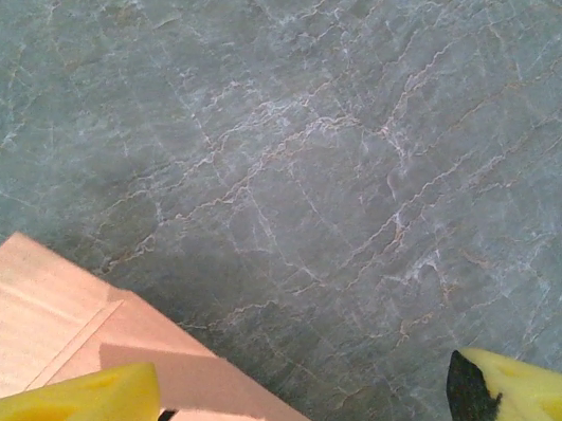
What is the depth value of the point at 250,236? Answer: 18.7 cm
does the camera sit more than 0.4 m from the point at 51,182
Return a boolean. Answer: false
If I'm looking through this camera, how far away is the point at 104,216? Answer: 16.8 cm
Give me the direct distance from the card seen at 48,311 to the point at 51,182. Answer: 5.3 cm
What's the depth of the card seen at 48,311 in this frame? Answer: 13.4 cm
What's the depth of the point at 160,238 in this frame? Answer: 17.5 cm
